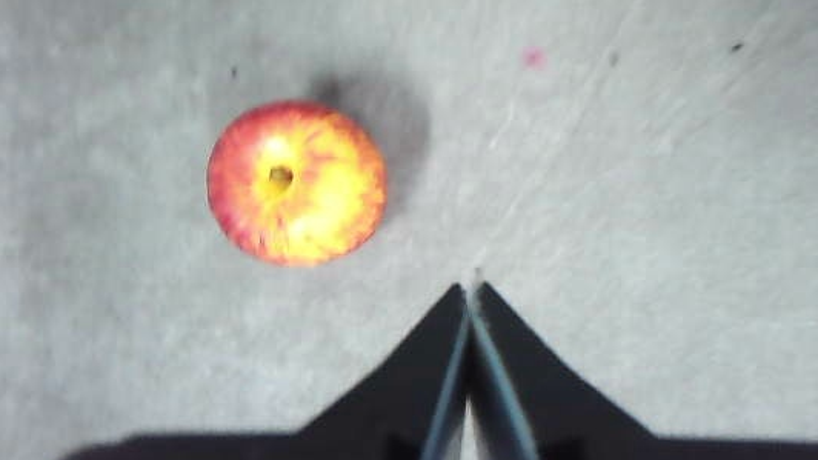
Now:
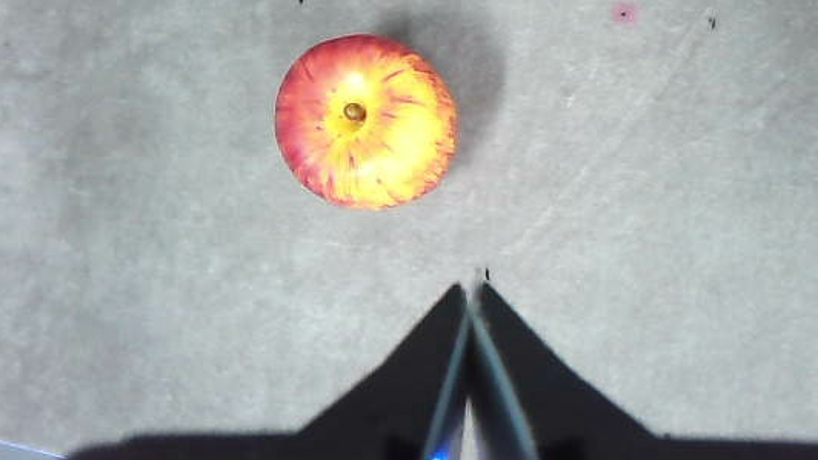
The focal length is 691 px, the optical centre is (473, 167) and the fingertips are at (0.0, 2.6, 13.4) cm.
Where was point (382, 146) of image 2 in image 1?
[308, 204]
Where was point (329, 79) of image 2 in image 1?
[254, 145]
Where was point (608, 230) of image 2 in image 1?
[540, 262]
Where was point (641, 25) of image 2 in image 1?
[550, 67]
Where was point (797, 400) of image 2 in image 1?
[734, 411]
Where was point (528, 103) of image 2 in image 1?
[454, 150]
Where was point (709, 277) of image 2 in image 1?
[638, 298]
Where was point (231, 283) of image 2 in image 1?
[187, 351]
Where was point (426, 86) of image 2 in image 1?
[348, 143]
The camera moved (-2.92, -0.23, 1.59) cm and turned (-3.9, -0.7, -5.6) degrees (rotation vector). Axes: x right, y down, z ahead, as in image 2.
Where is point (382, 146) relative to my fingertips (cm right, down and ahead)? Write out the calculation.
Same point in image 1: (308, 204)
Lens distortion: small
Without the rotation = (308, 204) rotated by (3.9, 0.7, 5.6) degrees = (316, 141)
Disparity in x = 316 - 382 = -66 px
Pixels from centre = 316 - 473 = -157 px
Depth = (focal length * move right - pixels from centre * move ahead) / disparity = (691 * (-2.92) - (-157) * 1.59) / (-66) = (-2017.72 - (-249.63)) / (-66) = -1768.09 / (-66) = 26.8 cm
Right of the camera = (x - centre x) * depth / focal length = (382 - 473) * 26.8 / 691 = -3.5 cm
Down from the camera = (y - centre y) * depth / focal length = (146 - 167) * 26.8 / 691 = -0.8 cm
Offset = (right, down, depth) - fingertips = (-3.5, -0.8, 26.8) - (0.0, 2.6, 13.4) = (-3.5, -3.4, 13.4) cm
Between the fingers? no
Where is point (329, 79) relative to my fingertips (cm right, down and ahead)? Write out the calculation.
Same point in image 1: (254, 145)
Lens distortion: small
Without the rotation = (254, 145) rotated by (3.9, 0.7, 5.6) degrees = (268, 77)
Disparity in x = 268 - 329 = -61 px
Pixels from centre = 268 - 473 = -205 px
Depth = (focal length * move right - pixels from centre * move ahead) / disparity = (691 * (-2.92) - (-205) * 1.59) / (-61) = (-2017.72 - (-325.95)) / (-61) = -1691.77 / (-61) = 27.7 cm
Right of the camera = (x - centre x) * depth / focal length = (329 - 473) * 27.7 / 691 = -5.8 cm
Down from the camera = (y - centre y) * depth / focal length = (79 - 167) * 27.7 / 691 = -3.5 cm
Offset = (right, down, depth) - fingertips = (-5.8, -3.5, 27.7) - (0.0, 2.6, 13.4) = (-5.8, -6.1, 14.3) cm
Between the fingers? no
